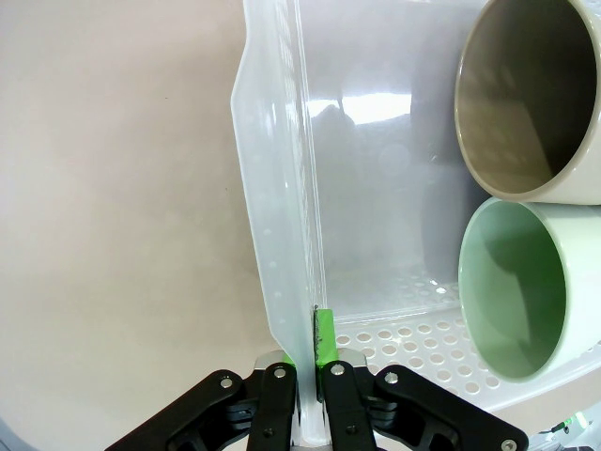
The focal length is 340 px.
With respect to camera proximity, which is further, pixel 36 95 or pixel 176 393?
pixel 176 393

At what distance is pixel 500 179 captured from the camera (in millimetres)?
131

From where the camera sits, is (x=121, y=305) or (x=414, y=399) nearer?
(x=414, y=399)

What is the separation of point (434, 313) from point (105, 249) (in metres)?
0.20

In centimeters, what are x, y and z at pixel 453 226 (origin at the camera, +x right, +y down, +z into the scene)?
(8.7, -0.2, 18.1)

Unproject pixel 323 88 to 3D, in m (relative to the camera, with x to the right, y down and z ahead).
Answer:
(0.012, -0.070, 0.159)

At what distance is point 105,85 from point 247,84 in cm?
11.3

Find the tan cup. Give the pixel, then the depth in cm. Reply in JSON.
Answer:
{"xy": [531, 94], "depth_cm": 14.2}

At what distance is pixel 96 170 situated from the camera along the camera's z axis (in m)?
0.16

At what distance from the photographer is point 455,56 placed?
0.15m

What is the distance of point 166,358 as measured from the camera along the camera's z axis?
0.20 metres

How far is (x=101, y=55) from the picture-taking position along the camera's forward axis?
13.4cm

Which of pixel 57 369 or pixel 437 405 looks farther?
pixel 57 369

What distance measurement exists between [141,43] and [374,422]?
182 millimetres

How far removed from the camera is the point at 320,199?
18.0 centimetres

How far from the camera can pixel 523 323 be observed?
14.7cm

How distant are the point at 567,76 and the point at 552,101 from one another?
1.8 centimetres

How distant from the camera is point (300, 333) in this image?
0.331ft
